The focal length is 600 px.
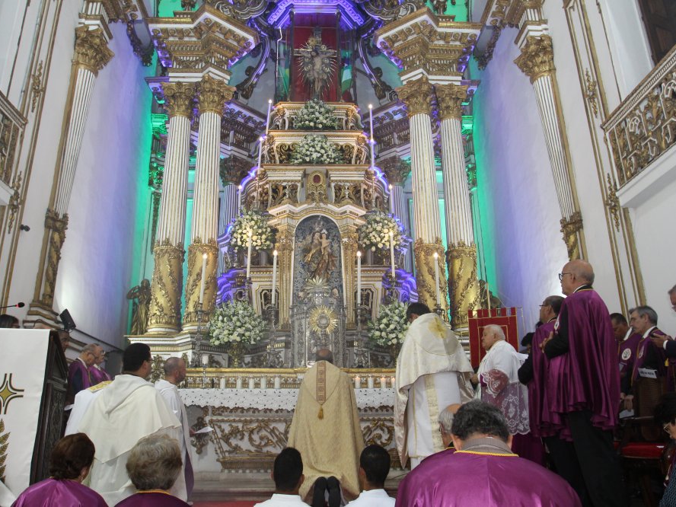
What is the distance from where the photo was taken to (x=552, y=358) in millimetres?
4096

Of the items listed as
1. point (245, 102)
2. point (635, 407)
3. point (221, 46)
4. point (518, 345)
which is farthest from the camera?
point (245, 102)

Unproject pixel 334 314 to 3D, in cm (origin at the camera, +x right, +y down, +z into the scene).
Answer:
(-5, 83, 812)

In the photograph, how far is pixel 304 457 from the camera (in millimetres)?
5468

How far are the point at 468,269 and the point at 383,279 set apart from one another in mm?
1481

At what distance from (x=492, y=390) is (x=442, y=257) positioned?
17.8 feet

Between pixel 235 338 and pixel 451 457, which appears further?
pixel 235 338

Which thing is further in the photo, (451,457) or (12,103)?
(12,103)

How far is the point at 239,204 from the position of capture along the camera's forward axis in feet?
38.3

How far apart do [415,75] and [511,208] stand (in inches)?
121

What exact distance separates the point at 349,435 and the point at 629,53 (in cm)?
599

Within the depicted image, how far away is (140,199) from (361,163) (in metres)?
4.67

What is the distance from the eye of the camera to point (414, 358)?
16.2ft

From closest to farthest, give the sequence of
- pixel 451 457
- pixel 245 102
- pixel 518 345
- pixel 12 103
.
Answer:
pixel 451 457
pixel 12 103
pixel 518 345
pixel 245 102

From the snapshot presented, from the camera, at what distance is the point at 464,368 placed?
496 centimetres

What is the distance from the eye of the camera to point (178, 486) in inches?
157

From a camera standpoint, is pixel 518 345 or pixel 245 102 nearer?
pixel 518 345

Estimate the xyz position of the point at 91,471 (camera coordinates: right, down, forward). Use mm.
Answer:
(-1590, 1408, 3853)

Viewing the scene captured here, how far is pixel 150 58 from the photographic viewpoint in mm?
12440

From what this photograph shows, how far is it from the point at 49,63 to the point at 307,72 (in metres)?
5.34

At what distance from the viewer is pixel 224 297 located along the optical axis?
10.2 m

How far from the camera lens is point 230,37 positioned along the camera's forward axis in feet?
37.1

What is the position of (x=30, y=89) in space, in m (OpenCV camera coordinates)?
(-4.00, -2.13, 7.76)
